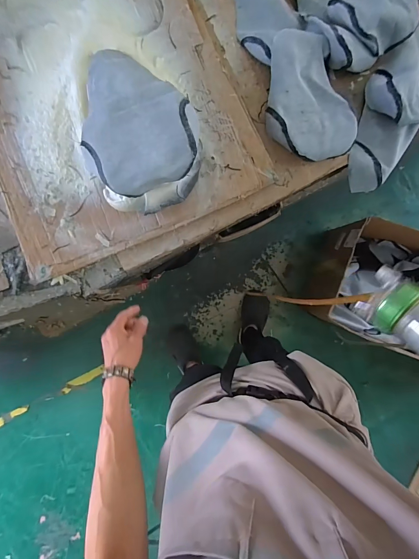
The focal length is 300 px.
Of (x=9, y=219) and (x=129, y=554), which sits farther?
(x=9, y=219)

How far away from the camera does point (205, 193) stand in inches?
26.27

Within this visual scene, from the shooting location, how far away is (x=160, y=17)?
0.661 m

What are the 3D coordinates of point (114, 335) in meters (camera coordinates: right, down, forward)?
(-0.170, 0.098, 0.535)

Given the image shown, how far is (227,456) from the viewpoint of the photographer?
39.6 cm

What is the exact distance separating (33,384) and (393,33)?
1.837 m

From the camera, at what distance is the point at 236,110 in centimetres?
66.7

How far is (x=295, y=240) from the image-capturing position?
1468 mm

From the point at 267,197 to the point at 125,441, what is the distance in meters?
0.566

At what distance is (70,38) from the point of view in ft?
2.113

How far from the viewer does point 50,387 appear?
4.768ft

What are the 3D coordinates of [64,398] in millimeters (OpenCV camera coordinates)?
(-709, 572, 1468)

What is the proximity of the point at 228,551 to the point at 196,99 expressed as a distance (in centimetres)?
75.2

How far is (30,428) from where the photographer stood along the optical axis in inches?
56.72

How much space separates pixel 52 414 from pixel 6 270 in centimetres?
106.7

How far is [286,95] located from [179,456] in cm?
71.5

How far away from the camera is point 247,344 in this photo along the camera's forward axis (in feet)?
4.374

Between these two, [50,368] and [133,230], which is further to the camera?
[50,368]

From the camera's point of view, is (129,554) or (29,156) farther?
(29,156)

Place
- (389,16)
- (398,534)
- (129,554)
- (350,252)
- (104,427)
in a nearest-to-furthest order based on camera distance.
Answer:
(398,534) → (129,554) → (104,427) → (389,16) → (350,252)

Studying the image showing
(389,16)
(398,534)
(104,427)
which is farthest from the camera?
(389,16)

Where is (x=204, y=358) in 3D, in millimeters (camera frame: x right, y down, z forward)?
(-25, 367, 1438)

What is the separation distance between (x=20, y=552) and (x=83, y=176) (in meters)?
1.805
